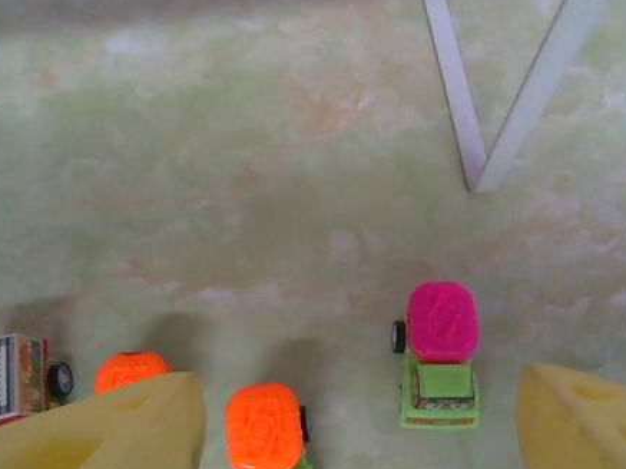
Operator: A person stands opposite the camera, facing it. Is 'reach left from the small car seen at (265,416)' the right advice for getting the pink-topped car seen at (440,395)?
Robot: Yes.
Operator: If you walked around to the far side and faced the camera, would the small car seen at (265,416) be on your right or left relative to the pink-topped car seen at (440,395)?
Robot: Right.
